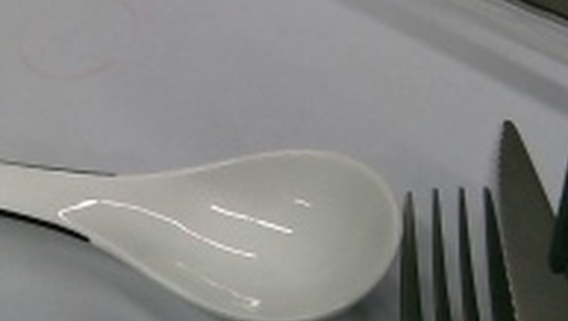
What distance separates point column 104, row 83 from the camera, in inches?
approximately 7.3 in
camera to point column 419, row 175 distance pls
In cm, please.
approximately 16.9 cm
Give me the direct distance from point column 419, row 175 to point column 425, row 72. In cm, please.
approximately 3.5 cm
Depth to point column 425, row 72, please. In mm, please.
approximately 187 mm
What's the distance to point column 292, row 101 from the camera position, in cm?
approximately 18.1 cm
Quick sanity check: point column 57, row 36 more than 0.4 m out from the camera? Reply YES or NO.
NO
